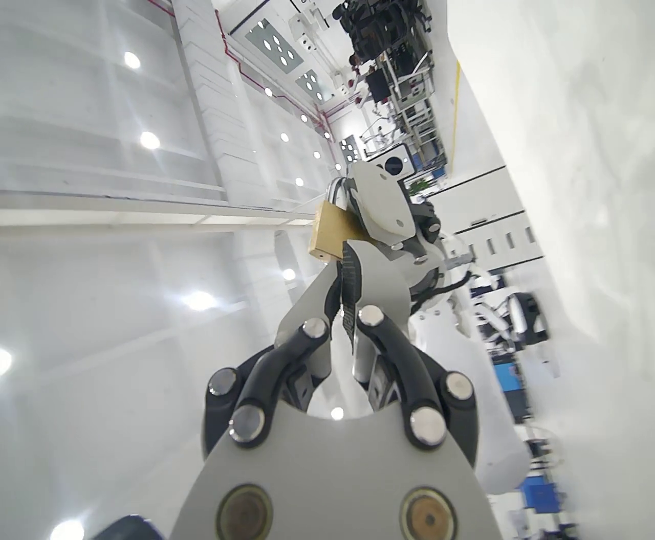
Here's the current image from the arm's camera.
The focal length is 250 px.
**I'd like to know the distance between pixel <96, 398> and pixel <250, 31>. In feet, please. Just the number.**
24.9

**which one closer to camera, pixel <250, 31> or pixel <96, 398>?**
pixel <96, 398>

**Depth of pixel <127, 371> from the viewer, in feet? Just the number.**
7.7

**Estimate the distance between the camera and pixel <153, 64>. In feet, please. Just the number.**
12.5

**Distance from camera: which is greater, pixel <520, 128> or pixel <197, 412>?**
pixel <197, 412>

